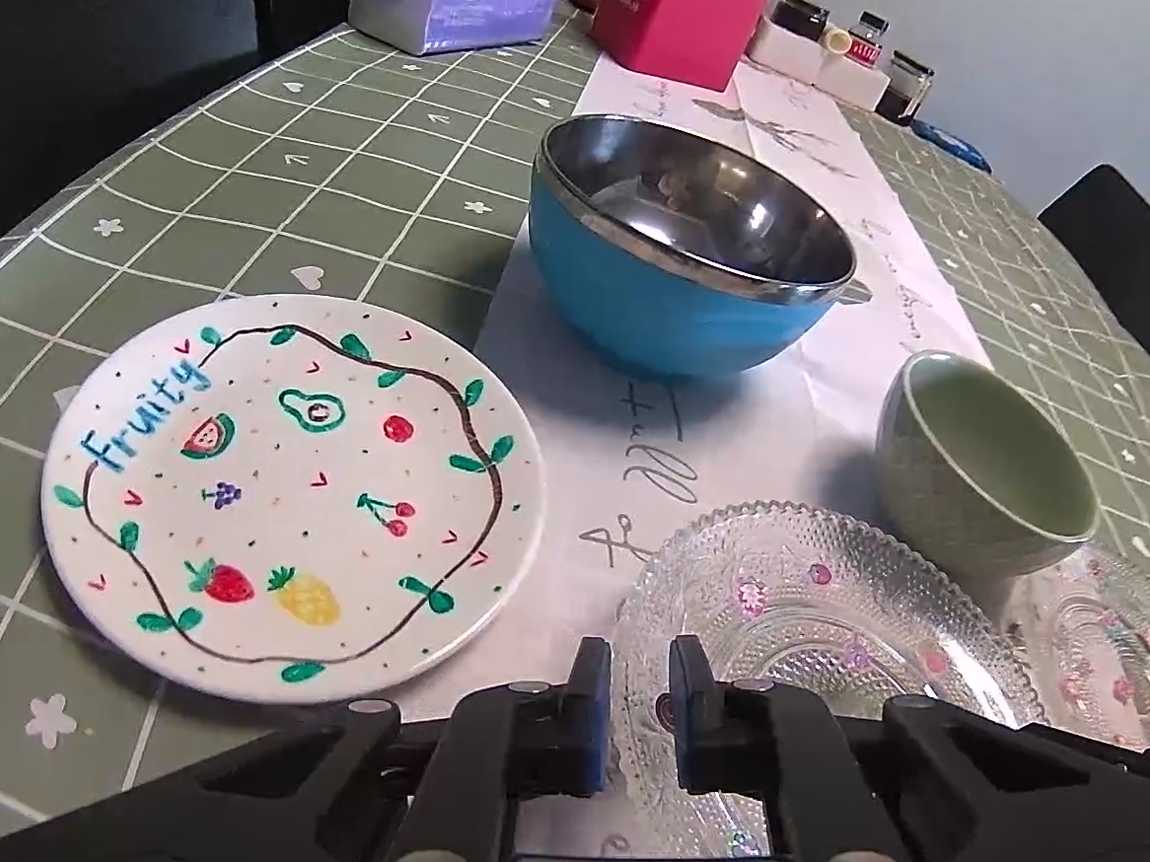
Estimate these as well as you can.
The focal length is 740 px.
[request] If I push the white plate located at 292,483 from its right side, will it move away from the centre or toward the centre of the photo?
(a) toward the centre (b) away from the centre
[reply] b
[request] Would the white plate located at 292,483 have to move leftward in the picture to reach its centre?
(a) yes (b) no
[reply] b
